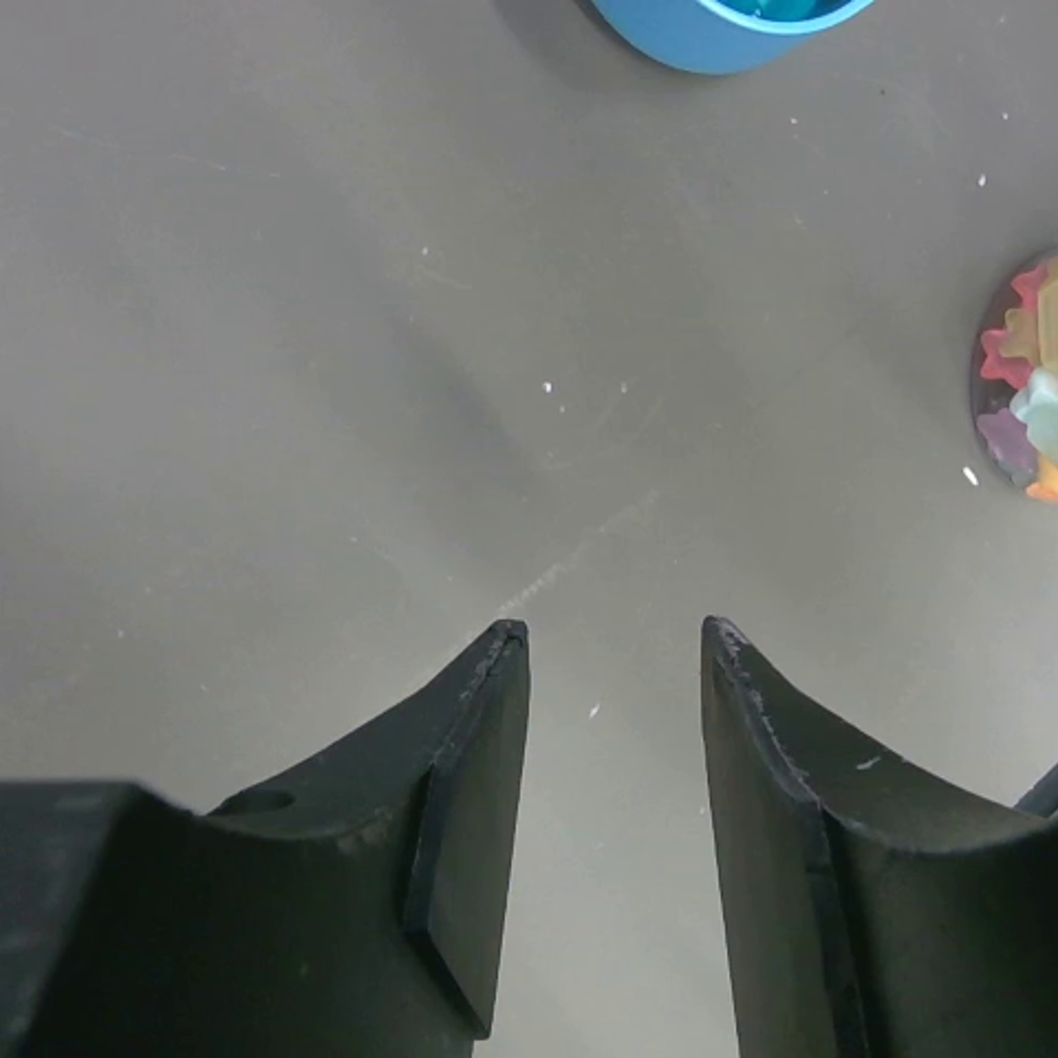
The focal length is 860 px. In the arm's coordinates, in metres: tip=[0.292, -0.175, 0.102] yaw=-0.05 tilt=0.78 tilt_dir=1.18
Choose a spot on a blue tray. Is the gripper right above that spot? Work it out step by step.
Blue tray: at (717, 34)
Where the gripper would land: (511, 556)
Error right in the image ~ 0.041 m
Error up in the image ~ 0.122 m
Image right, in the arm's axes = (cos(yaw), sin(yaw)) = (cos(-0.05), sin(-0.05)) = (0.999, -0.050)
Image up, in the arm's axes = (-sin(yaw), cos(yaw)) = (0.050, 0.999)
Move = error right * image right + error up * image up = 0.041 * (0.999, -0.050) + 0.122 * (0.050, 0.999) = (0.047, 0.120) m
Goal = tip + move = (0.292, -0.175) + (0.047, 0.120) = (0.339, -0.055) m
Length of the move = sqrt(0.047**2 + 0.120**2) = 0.129 m
Lined up (within 0.02 m)? 0.129 >= 0.02, so no
